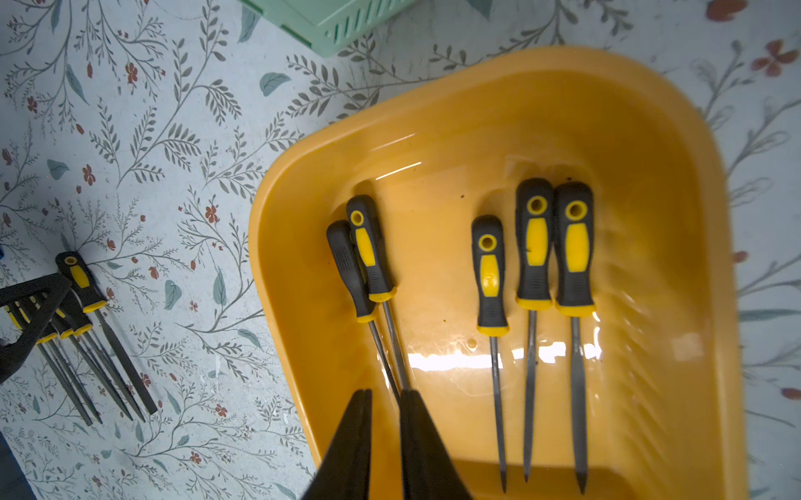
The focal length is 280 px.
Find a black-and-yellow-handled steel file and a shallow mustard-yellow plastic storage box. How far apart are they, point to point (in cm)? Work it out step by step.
Black-and-yellow-handled steel file: at (574, 236), depth ≈ 13.0 cm
Shallow mustard-yellow plastic storage box: at (649, 379), depth ≈ 12.2 cm
Gap across the image ≈ 6.4 cm
Depth gap = 13.0 - 12.2 = 0.8 cm
Distance = √(gap across the image² + depth gap²) = √(6.4² + 0.8²) = 6.4 cm
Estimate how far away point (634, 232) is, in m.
0.11
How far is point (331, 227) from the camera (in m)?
0.17
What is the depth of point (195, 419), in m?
0.29
